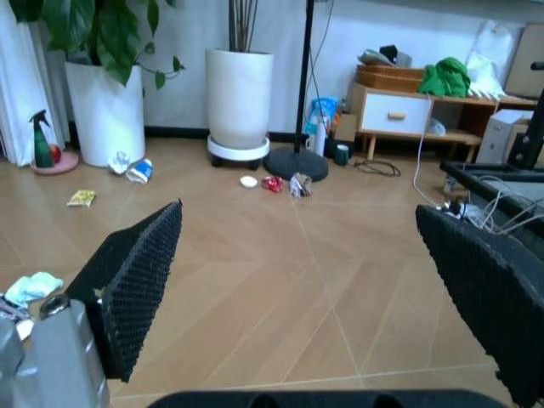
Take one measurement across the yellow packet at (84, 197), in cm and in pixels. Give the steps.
Actual size ≈ 9.5 cm
Endpoints: (72, 197), (94, 198)
Size in pixels = √((94 − 72)² + (198 − 197)²) = 22 px
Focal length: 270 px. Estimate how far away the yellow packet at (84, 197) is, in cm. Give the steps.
Distance = focal length × actual size / size in pixels = 270 × 9.5 / 22 = 116.6 cm
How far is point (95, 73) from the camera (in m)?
1.376
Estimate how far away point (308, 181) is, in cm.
151.5
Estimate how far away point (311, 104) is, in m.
2.098
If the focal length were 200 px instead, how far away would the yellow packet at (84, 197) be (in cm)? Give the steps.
Distance = focal length × actual size / size in pixels = 200 × 9.5 / 22 = 86.4 cm
